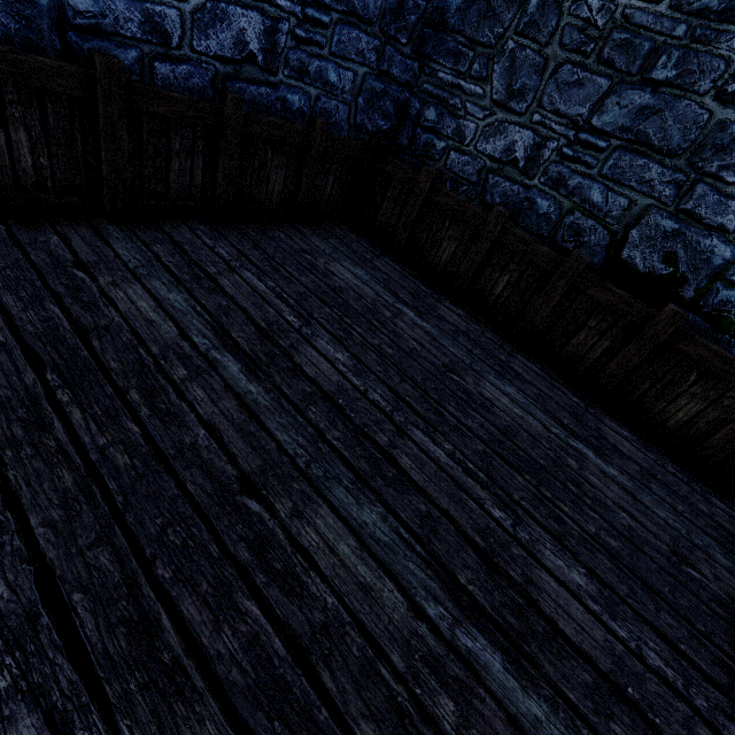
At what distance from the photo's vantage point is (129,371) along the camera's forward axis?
78.6 inches

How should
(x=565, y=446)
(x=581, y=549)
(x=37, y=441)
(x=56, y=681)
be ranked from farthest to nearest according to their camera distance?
(x=565, y=446), (x=581, y=549), (x=37, y=441), (x=56, y=681)

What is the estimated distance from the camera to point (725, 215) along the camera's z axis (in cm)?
310

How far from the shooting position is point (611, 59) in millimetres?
3285

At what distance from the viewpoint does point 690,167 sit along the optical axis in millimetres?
3156

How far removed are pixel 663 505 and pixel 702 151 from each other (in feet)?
9.66

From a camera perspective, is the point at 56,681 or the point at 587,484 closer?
the point at 56,681

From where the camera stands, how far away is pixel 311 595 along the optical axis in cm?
150

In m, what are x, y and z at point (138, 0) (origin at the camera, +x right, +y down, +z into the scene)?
(-1.52, -2.43, 2.44)

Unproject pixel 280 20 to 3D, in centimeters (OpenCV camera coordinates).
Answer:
(-73, -292, 308)

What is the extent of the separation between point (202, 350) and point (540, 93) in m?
4.07

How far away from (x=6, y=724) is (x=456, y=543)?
1.72m

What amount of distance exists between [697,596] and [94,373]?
3.74 metres

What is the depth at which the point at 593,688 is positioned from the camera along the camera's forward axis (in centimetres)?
163

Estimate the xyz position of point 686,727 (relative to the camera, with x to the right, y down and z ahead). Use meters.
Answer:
(1.43, 1.61, 1.64)

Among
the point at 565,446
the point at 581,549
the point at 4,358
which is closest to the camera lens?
the point at 4,358

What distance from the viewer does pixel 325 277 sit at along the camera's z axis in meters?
3.66

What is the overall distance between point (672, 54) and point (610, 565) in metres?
4.02

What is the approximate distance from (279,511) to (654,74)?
451 centimetres

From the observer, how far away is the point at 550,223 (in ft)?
12.9

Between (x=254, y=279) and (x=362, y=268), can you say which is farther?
(x=362, y=268)

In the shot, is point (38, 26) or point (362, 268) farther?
point (362, 268)

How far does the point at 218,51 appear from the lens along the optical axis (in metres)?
2.92
